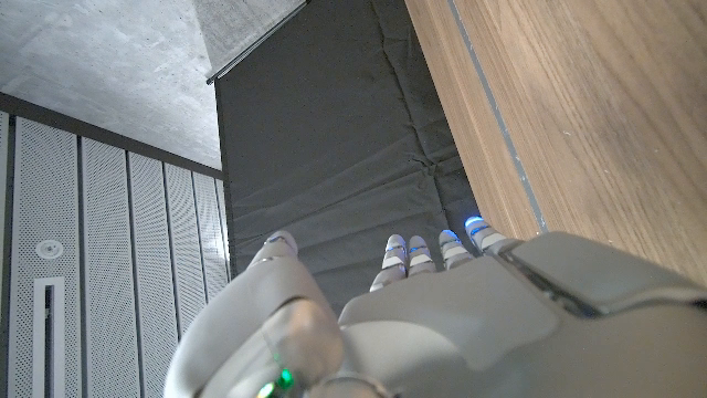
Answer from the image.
1. Could you tell me how far apart the spot at (114, 152) and the spot at (370, 273) really are in m? Leave out the unit.
1.50
2. When you look at this picture and think about how far things are from the camera, which would you say is nearer, the spot at (370, 273) or the spot at (178, 167)?
spot at (370, 273)
3. How far from the camera would you say the spot at (166, 315) is in m? Leave out the unit.
1.31
4. Which of these two is further from the camera: the spot at (408, 55), the spot at (171, 341)?
spot at (171, 341)
5. What is the depth value of the spot at (319, 155) in m? Leave out the unit.
0.83
